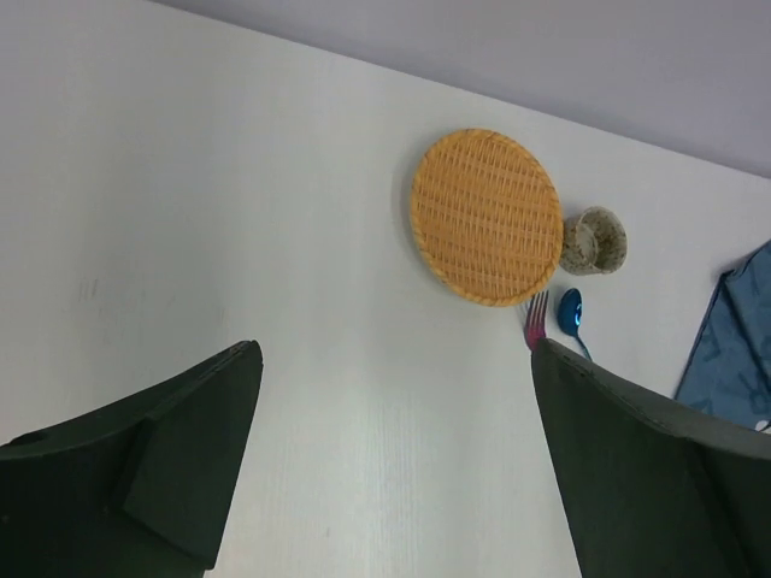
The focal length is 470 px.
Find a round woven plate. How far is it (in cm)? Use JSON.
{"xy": [486, 216], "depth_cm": 46.9}
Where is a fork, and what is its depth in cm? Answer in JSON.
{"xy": [539, 304], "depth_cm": 49.5}
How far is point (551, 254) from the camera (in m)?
0.488
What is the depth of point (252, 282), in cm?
38.3
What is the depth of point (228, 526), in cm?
35.2
